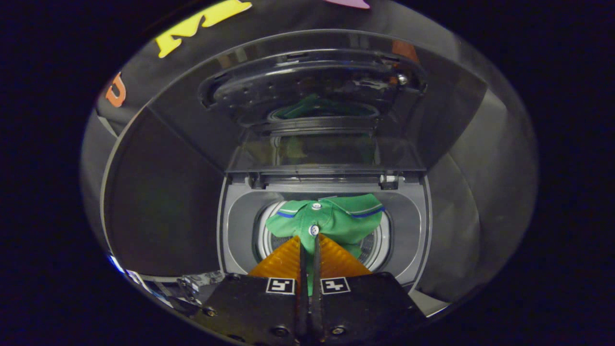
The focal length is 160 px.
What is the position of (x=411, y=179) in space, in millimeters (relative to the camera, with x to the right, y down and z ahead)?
(177, 13, 223)

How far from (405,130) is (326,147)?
0.10m

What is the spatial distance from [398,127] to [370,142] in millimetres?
40

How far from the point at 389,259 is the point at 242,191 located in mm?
325

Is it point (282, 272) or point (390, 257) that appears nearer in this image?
point (282, 272)

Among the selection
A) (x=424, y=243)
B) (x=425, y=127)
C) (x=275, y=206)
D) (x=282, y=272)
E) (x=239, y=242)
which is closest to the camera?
(x=282, y=272)

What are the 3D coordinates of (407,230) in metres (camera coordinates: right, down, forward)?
(0.177, 0.117, 0.215)

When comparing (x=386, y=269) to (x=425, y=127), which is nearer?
(x=425, y=127)

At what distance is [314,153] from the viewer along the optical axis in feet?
0.65

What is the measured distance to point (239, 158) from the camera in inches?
8.63

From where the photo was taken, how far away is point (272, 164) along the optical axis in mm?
227

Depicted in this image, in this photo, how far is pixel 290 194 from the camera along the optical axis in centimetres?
27.0

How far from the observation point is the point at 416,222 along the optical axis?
19.9 cm

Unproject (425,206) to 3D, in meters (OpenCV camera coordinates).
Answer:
(0.198, 0.063, 0.200)

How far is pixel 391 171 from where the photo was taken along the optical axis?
0.730 feet

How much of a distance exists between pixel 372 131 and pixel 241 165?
201 mm

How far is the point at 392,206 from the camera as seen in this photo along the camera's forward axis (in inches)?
9.83

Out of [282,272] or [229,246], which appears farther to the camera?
[229,246]

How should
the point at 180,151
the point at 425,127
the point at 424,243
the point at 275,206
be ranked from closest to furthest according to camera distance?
1. the point at 425,127
2. the point at 424,243
3. the point at 180,151
4. the point at 275,206

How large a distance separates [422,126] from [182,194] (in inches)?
15.03

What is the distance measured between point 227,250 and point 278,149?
24.0 cm

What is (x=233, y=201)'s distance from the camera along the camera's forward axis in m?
0.27

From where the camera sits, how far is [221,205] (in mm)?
256
